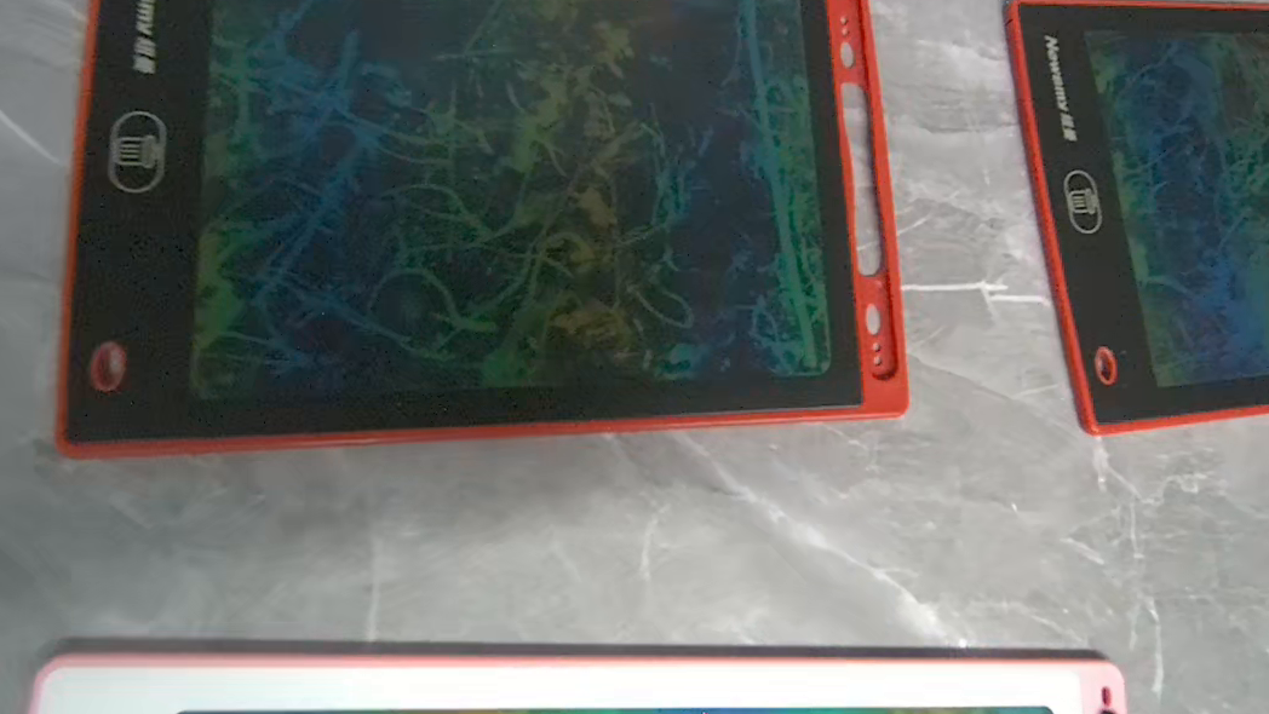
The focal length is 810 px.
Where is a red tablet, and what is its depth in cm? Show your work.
Position in the image: (482, 177)
Edge pixels: (76, 173), (885, 173)
Size in the image = 885 - 76 = 809 px
Physical size: about 22.4 cm
Depth = focal length * physical size / size in the image = 810 * 22.4 / 809 = 22.4 cm
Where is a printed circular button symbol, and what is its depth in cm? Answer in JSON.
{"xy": [135, 137], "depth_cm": 21.2}
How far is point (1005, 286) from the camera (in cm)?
26.6
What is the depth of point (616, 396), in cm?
22.7
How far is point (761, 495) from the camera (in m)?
0.23
